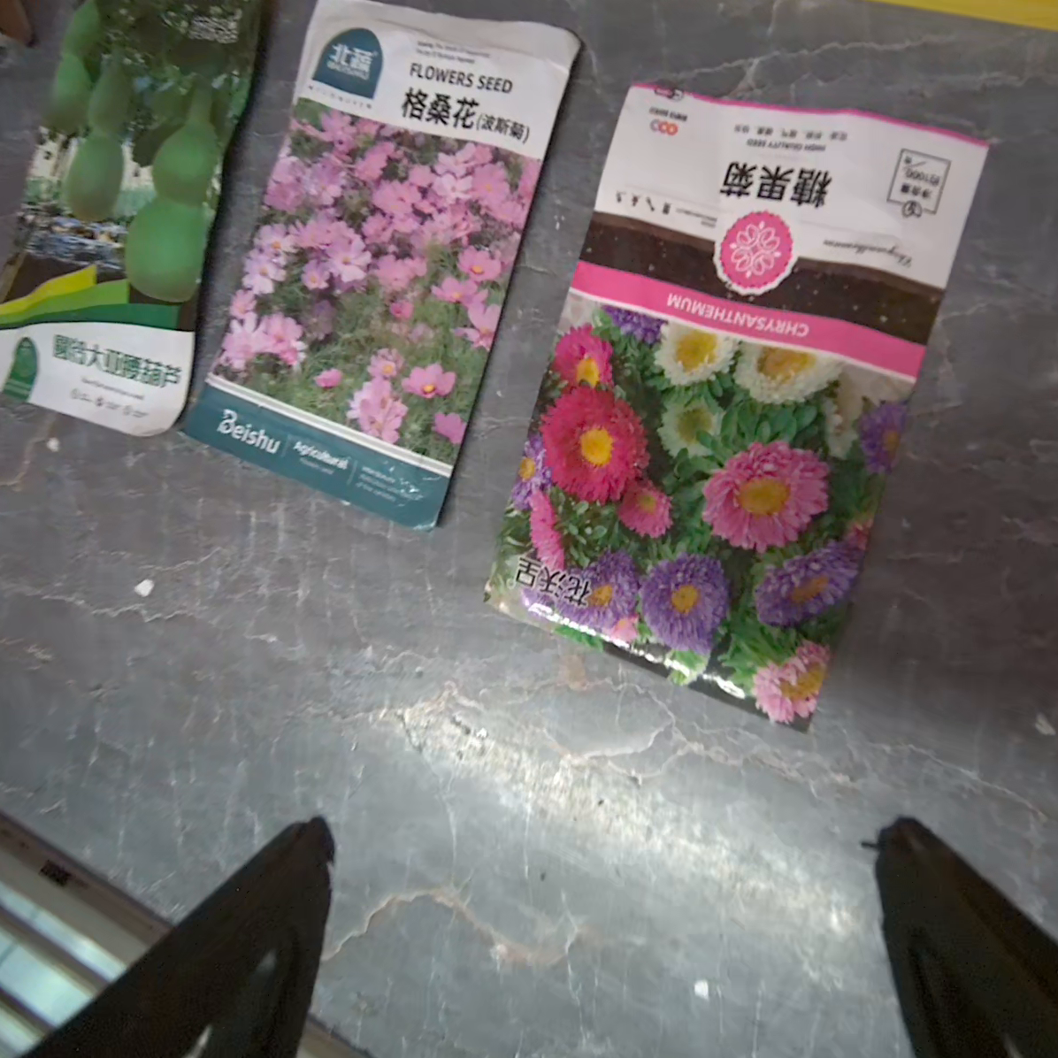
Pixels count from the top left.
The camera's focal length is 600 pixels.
- What gripper opening do I need for the table chrysanthemum packet?
[a] 0.209 m
[b] 0.113 m
- [b]
- Looking at this photo, what's the depth of the table chrysanthemum packet?
[a] 0.189 m
[b] 0.279 m
- [a]
